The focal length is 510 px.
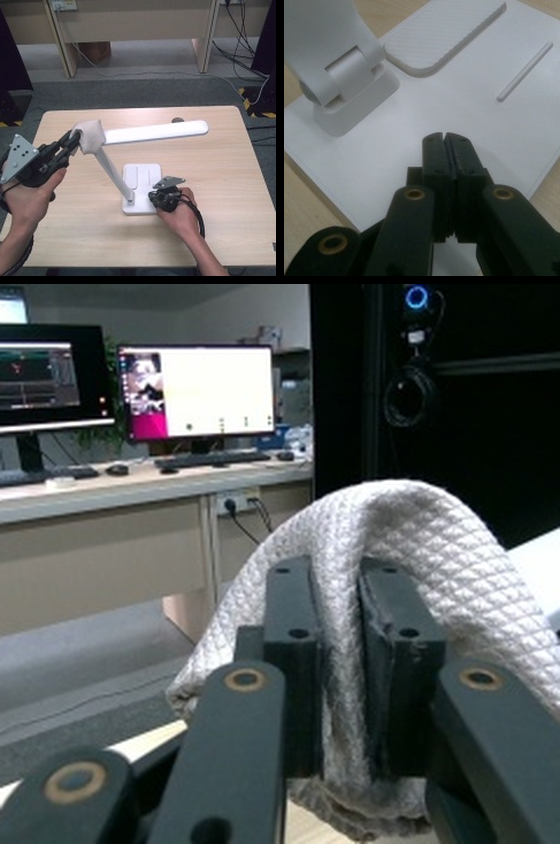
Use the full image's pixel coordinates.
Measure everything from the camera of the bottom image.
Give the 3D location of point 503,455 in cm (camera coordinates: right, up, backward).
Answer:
(58.9, 28.6, -132.0)

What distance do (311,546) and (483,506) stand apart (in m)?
1.406

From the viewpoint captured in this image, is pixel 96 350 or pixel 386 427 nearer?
pixel 386 427

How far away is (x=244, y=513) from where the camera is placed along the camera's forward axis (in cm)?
183.4

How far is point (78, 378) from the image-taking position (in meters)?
1.827

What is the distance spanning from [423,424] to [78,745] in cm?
141.5

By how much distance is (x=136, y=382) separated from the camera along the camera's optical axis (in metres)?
1.903

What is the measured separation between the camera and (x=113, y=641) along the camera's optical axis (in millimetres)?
2193

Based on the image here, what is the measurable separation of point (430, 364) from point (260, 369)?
82.5 centimetres

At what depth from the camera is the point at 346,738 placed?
0.089m

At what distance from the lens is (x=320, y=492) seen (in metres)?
1.663

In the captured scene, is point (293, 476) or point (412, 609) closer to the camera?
point (412, 609)

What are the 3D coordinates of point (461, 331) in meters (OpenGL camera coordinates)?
(0.486, 0.623, -1.343)

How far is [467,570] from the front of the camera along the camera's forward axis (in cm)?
10.4

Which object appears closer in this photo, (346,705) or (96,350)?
(346,705)

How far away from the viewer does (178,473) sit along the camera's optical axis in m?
1.761

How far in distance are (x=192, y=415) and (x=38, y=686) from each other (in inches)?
46.49

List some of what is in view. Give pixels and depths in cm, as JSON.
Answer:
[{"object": "cloth", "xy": [404, 548], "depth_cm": 11.3}]
